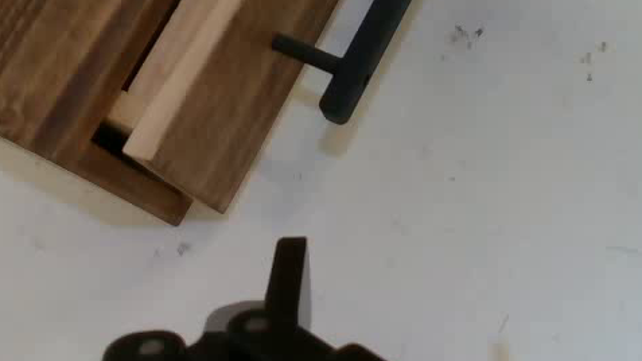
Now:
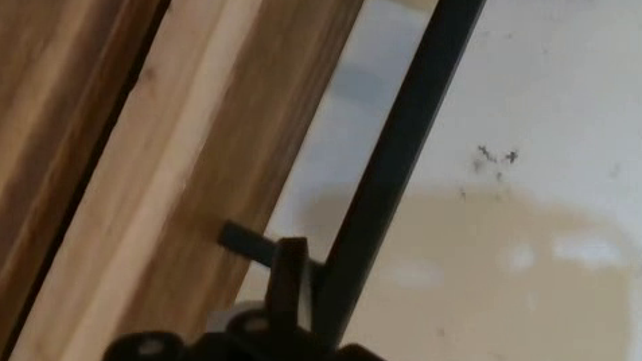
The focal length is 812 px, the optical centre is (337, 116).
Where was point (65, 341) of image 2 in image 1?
[175, 62]
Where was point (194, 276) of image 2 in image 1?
[254, 63]
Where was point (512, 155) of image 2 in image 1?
[479, 31]
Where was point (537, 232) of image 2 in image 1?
[495, 79]
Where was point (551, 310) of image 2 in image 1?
[502, 130]
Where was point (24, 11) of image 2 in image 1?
out of view
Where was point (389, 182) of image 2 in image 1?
[391, 4]
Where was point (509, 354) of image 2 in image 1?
[472, 161]
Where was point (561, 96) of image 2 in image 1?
out of view
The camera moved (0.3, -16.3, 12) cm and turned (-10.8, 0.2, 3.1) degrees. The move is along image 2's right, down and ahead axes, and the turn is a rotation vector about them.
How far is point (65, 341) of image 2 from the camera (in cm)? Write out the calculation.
Same point in image 1: (175, 62)
Lens distortion: small
Corrected for the turn = (175, 62) rotated by (10.8, -0.2, -3.1) degrees = (160, -86)
Shift in y = -86 - 341 = -427 px
Pixels from centre = -86 - 116 = -202 px
Depth = (focal length · move down - pixels from centre · move ahead) / shift = (812 · (-16.3) - (-202) · 12) / (-427) = (-13235.6 - (-2424)) / (-427) = -10811.6 / (-427) = 25.3 cm
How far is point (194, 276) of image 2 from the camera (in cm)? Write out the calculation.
Same point in image 1: (254, 63)
Lens distortion: small
Corrected for the turn = (254, 63) rotated by (10.8, -0.2, -3.1) degrees = (242, -90)
Shift in y = -90 - 276 = -366 px
Pixels from centre = -90 - 116 = -206 px
Depth = (focal length · move down - pixels from centre · move ahead) / shift = (812 · (-16.3) - (-206) · 12) / (-366) = (-13235.6 - (-2472)) / (-366) = -10763.6 / (-366) = 29.4 cm
